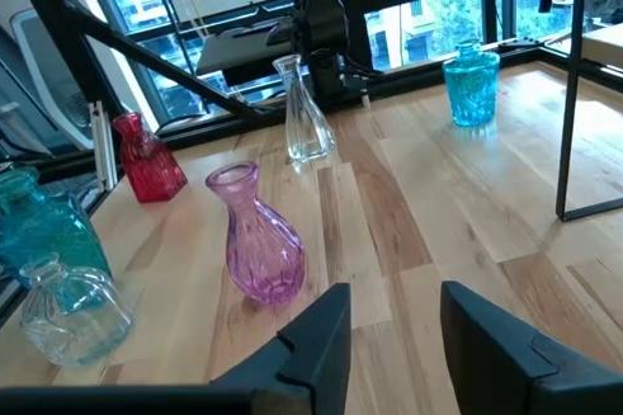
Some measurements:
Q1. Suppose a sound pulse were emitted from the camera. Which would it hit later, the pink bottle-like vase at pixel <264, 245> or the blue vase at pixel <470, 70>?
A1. the blue vase

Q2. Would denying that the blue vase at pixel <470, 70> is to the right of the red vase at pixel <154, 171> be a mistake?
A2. yes

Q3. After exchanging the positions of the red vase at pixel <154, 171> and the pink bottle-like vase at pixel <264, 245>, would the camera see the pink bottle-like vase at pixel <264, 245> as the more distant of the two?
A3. yes

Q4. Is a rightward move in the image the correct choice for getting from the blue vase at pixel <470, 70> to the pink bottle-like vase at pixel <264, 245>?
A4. no

